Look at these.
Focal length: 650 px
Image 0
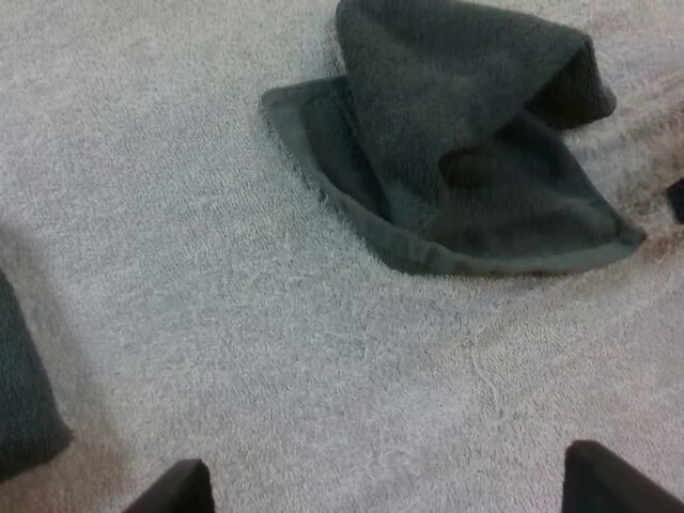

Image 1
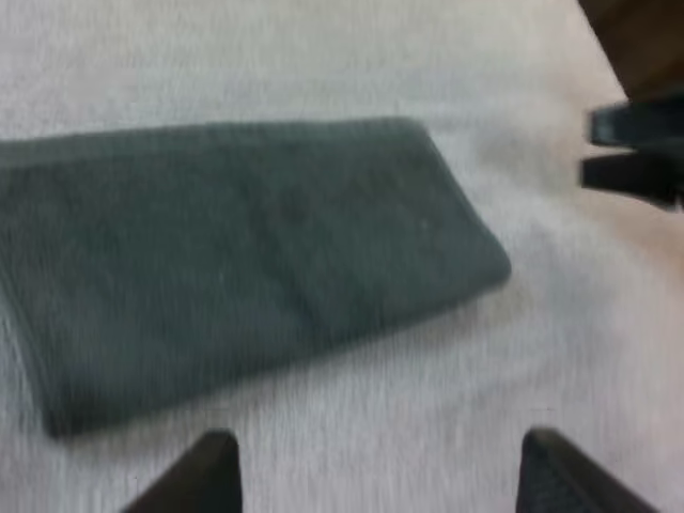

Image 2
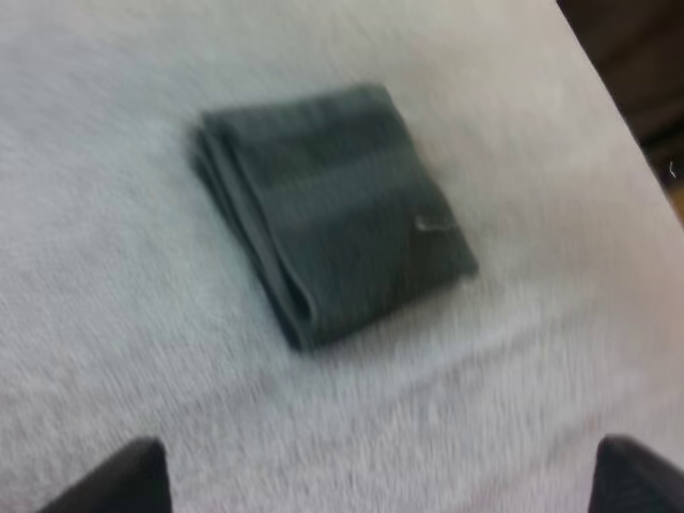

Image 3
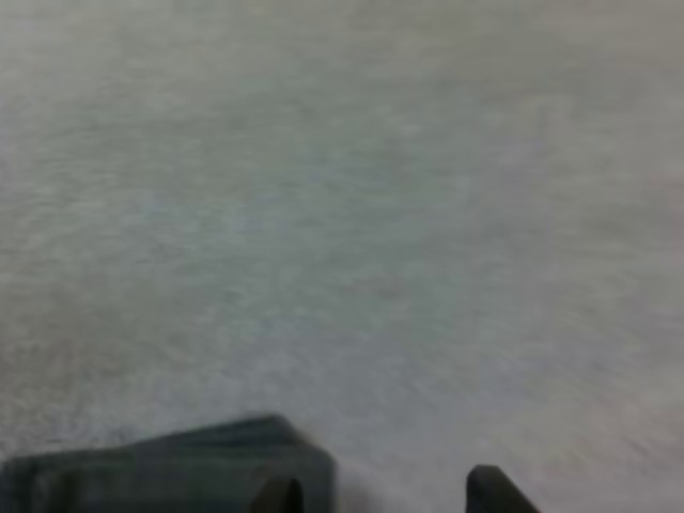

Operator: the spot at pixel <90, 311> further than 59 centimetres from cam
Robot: No.
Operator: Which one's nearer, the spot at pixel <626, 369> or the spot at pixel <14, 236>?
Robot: The spot at pixel <14, 236>.
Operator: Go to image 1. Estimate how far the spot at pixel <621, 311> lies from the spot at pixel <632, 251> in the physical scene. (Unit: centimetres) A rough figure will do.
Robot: 7 centimetres.
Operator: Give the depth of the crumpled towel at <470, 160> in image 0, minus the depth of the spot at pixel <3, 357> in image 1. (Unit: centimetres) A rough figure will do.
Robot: 7 centimetres.
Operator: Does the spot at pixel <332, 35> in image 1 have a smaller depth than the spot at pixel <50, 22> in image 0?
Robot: No.
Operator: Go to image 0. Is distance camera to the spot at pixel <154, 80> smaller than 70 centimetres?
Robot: Yes.
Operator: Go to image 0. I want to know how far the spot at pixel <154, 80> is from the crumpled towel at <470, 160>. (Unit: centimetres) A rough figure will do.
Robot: 16 centimetres.
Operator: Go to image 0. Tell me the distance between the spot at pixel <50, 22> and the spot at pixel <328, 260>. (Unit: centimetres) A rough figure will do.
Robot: 19 centimetres.
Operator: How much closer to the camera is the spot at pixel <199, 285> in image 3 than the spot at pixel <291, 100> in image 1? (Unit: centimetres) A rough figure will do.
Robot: 15 centimetres.
